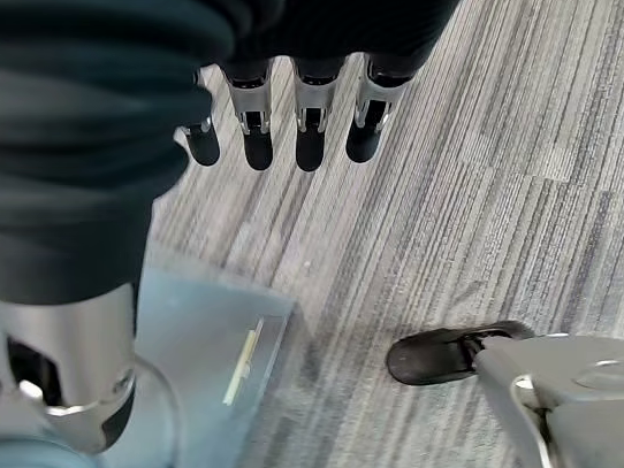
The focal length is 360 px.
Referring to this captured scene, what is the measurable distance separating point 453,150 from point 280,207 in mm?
276

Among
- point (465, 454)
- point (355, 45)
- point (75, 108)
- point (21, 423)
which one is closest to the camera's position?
point (75, 108)

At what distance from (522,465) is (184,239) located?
0.590 m

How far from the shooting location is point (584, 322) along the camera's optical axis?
0.491 meters

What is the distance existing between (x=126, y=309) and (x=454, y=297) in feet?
1.705

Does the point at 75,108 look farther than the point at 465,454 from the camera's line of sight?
No

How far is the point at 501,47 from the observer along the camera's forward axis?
598mm

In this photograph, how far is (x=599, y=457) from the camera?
16.7cm

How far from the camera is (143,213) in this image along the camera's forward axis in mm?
59

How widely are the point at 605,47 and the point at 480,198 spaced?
279 mm

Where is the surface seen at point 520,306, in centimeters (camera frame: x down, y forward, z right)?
(9.8, 50.8, 27.8)

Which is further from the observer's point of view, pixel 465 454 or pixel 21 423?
pixel 465 454

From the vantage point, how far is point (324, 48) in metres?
0.087

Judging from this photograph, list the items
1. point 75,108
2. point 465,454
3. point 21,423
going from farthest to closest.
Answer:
point 465,454
point 21,423
point 75,108

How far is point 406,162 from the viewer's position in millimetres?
581

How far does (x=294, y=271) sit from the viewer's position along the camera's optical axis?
57.3 centimetres

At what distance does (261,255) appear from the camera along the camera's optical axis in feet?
1.930

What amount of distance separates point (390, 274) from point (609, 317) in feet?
0.891

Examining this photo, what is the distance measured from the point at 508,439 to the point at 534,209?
309mm

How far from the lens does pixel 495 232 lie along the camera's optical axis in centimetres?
53.5

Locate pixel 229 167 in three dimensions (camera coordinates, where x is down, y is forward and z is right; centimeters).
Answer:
(-11.8, 64.0, -14.7)

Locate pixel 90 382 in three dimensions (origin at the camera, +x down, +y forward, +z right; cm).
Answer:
(2.9, 6.6, -4.3)
